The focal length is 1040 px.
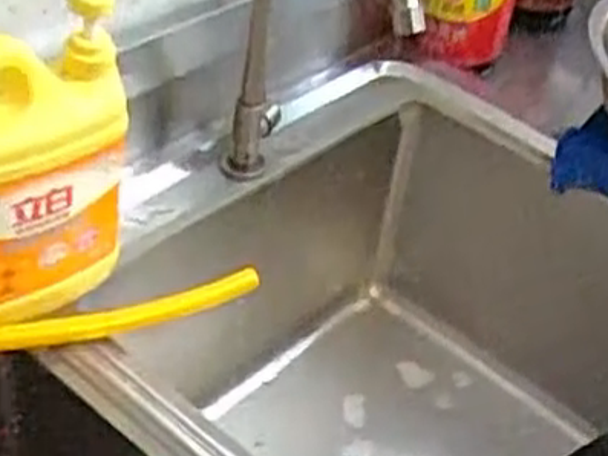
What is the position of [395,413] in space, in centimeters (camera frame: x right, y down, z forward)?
(9.8, 19.8, 110.5)

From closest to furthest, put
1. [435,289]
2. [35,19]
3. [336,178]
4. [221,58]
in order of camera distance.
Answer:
[35,19] < [221,58] < [336,178] < [435,289]

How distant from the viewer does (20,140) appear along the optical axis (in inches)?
25.14

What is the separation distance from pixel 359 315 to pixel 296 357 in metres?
0.09

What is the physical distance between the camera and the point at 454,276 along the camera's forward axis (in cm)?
120.1

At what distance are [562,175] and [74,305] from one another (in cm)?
46.8

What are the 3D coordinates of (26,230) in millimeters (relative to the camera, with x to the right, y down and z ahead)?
(-182, 2, 686)

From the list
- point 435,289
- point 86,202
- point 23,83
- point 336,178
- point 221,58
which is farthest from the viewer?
point 435,289

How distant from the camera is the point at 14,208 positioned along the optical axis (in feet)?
2.18

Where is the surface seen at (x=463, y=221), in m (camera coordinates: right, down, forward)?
(0.179, -0.007, 1.167)

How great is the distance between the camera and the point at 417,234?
1150 millimetres

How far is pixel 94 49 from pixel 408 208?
1.766 ft

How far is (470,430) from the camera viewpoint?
1.12 m

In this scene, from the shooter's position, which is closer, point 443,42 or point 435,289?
point 443,42

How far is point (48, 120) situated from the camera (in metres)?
0.65

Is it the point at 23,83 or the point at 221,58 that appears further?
the point at 221,58

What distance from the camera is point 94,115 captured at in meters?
0.67

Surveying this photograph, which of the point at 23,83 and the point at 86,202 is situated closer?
the point at 23,83

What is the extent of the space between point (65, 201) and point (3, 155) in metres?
0.06

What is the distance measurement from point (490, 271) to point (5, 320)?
659mm

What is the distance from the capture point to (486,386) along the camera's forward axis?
115.4 cm

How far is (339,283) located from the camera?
114.6 cm

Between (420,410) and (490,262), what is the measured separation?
206 millimetres
